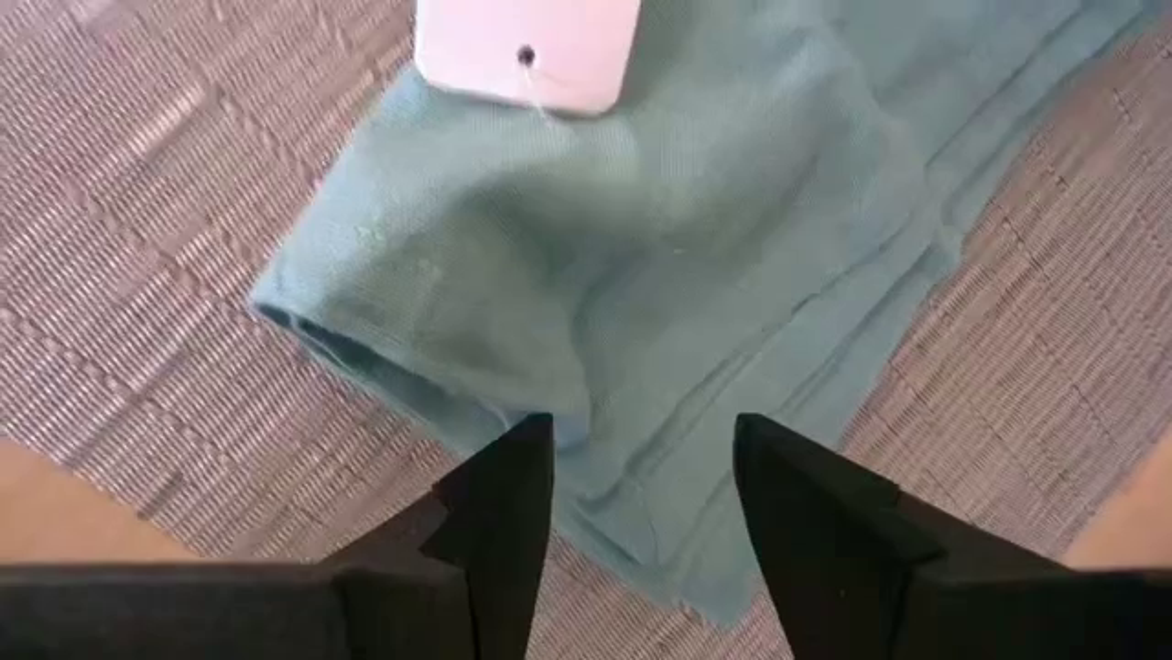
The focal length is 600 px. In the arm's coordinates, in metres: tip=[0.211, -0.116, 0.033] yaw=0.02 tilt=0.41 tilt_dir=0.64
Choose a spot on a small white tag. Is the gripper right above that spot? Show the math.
Small white tag: pixel (478, 57)
Spot straight below the gripper: (587, 401)
Gap right in the picture: about -0.026 m
Gap up in the picture: about 0.072 m
Picture right, in the arm's axes = (cos(yaw), sin(yaw)) = (cos(0.02), sin(0.02)) = (1.000, 0.020)
Picture up, in the arm's axes = (-sin(yaw), cos(yaw)) = (-0.020, 1.000)
Move = gap right * picture right + gap up * picture up = -0.026 * (1.000, 0.020) + 0.072 * (-0.020, 1.000) = (-0.027, 0.071) m
Goal = tip + move = (0.211, -0.116) + (-0.027, 0.071) = (0.184, -0.045) m
Length of the move = sqrt((-0.027)^2 + 0.071^2) = 0.076 m
Lined up (within 0.02 m)? 0.076 >= 0.02, so no
